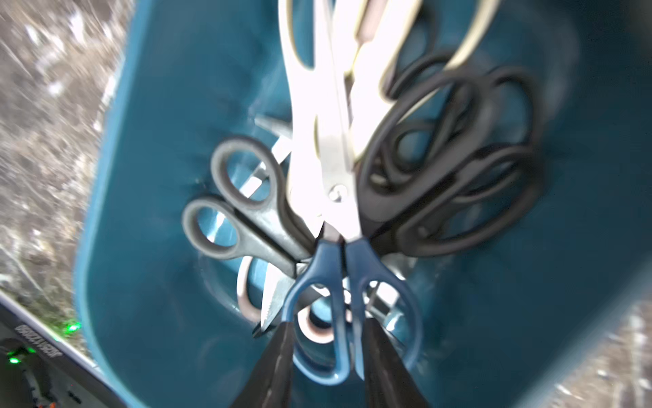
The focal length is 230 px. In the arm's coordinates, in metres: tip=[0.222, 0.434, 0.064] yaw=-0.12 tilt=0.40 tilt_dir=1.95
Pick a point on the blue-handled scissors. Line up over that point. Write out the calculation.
Blue-handled scissors: pixel (330, 260)
Spot straight below the gripper: (325, 333)
Gap right in the image ~ 0.002 m
Gap up in the image ~ 0.028 m
Image right, in the arm's axes = (cos(yaw), sin(yaw)) = (cos(-0.12), sin(-0.12)) = (0.993, -0.120)
Image up, in the arm's axes = (-sin(yaw), cos(yaw)) = (0.120, 0.993)
Move = gap right * image right + gap up * image up = 0.002 * (0.993, -0.120) + 0.028 * (0.120, 0.993) = (0.005, 0.028) m
Goal = tip + move = (0.222, 0.434) + (0.005, 0.028) = (0.227, 0.462) m
Distance to move = sqrt(0.005**2 + 0.028**2) = 0.028 m
Lined up before moving (within 0.02 m)? 0.028 >= 0.02, so no
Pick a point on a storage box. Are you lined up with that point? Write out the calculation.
Storage box: pixel (158, 141)
Spot straight below the gripper: (325, 333)
Gap right in the image ~ -0.071 m
Gap up in the image ~ 0.074 m
Image right, in the arm's axes = (cos(yaw), sin(yaw)) = (cos(-0.12), sin(-0.12)) = (0.993, -0.120)
Image up, in the arm's axes = (-sin(yaw), cos(yaw)) = (0.120, 0.993)
Move = gap right * image right + gap up * image up = -0.071 * (0.993, -0.120) + 0.074 * (0.120, 0.993) = (-0.062, 0.082) m
Goal = tip + move = (0.222, 0.434) + (-0.062, 0.082) = (0.160, 0.516) m
Distance to move = sqrt((-0.062)**2 + 0.082**2) = 0.103 m
Lined up (within 0.02 m)? 0.103 >= 0.02, so no
